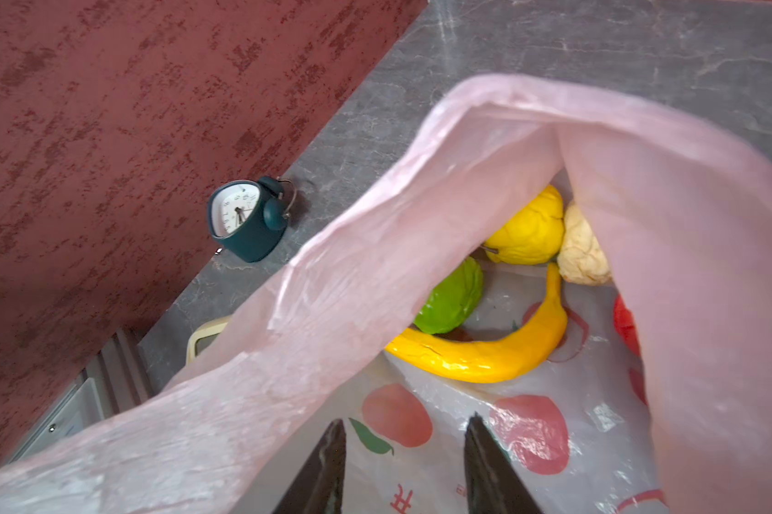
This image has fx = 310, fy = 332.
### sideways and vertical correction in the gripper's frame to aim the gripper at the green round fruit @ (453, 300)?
4.4 centimeters to the right; 4.6 centimeters down

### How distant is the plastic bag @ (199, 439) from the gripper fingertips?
6.8 centimeters

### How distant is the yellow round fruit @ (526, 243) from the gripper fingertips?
18.7 centimeters

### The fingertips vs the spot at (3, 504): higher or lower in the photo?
higher

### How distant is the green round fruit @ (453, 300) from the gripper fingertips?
15.7 centimeters

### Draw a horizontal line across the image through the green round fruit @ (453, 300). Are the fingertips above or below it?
below

